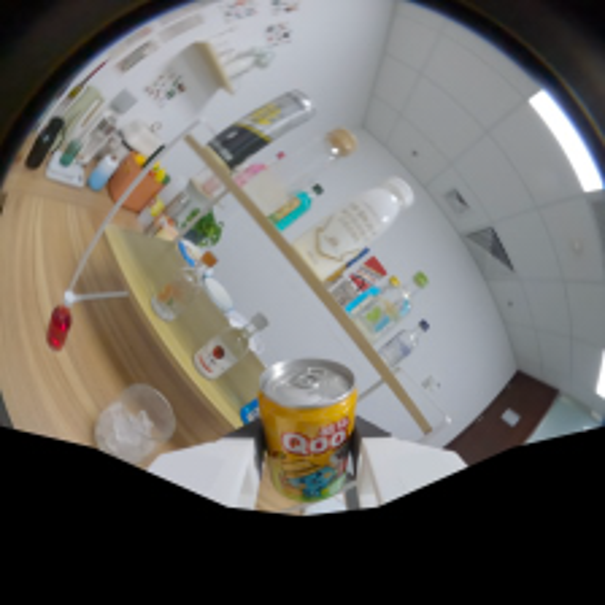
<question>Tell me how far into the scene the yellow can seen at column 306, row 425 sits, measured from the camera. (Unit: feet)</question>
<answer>0.3 feet.</answer>
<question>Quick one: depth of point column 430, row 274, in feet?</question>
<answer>6.6 feet.</answer>
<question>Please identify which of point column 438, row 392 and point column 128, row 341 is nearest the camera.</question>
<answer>Point column 128, row 341.</answer>
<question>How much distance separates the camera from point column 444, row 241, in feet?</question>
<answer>6.5 feet.</answer>
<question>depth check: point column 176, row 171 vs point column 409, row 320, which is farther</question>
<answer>Point column 409, row 320.</answer>
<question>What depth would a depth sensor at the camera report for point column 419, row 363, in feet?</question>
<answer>6.8 feet.</answer>
